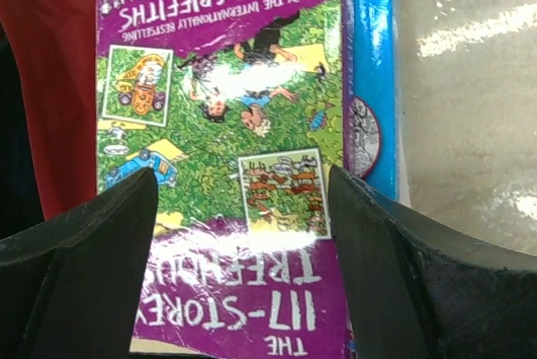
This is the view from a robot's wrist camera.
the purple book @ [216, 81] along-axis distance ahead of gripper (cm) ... 5.4
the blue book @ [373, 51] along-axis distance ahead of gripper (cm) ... 5.8
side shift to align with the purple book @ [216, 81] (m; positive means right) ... -0.012
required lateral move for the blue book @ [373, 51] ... right
